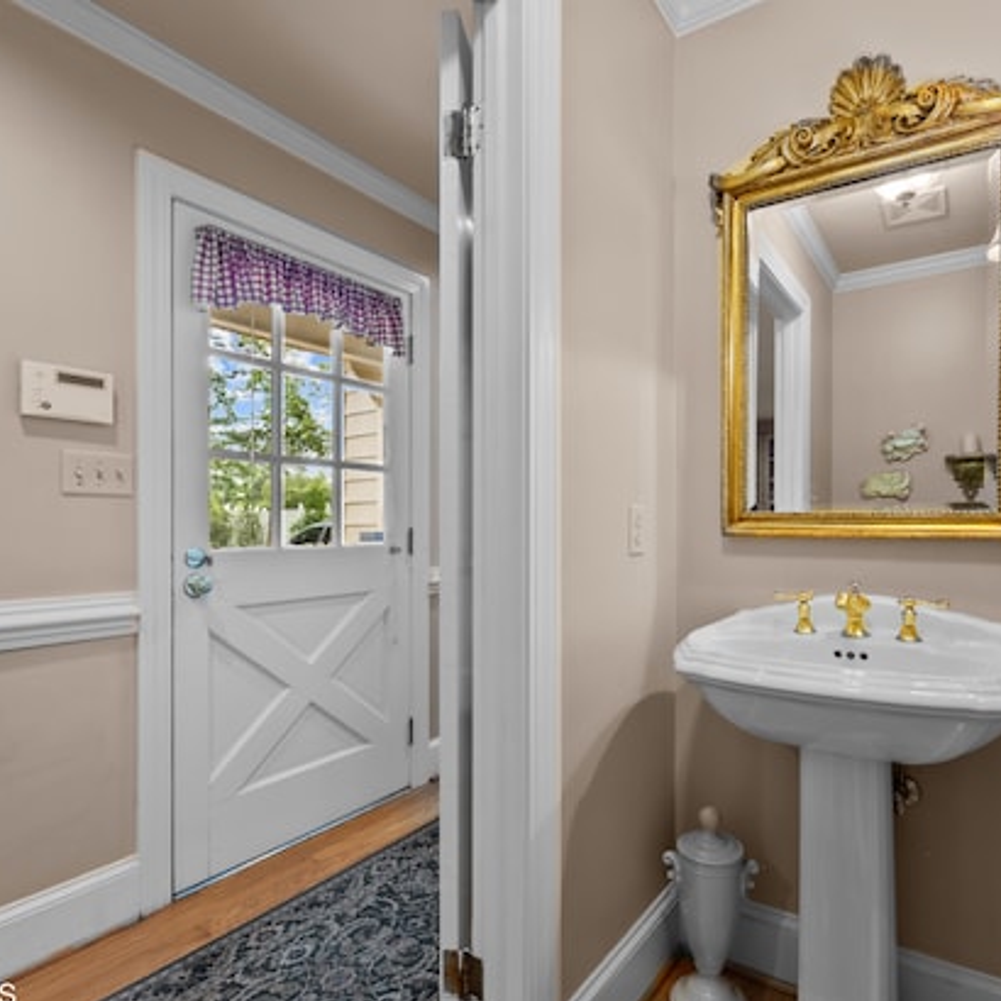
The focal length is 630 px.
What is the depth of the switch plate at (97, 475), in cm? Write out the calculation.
Edge pixels: (60, 472), (133, 473)
True size ~ 20.0 cm
Apparent size = sqrt((133 - 60)**2 + (473 - 472)**2) = 73 px
Distance = focal length * true size / apparent size = 630 * 20.0 / 73 = 172.6 cm
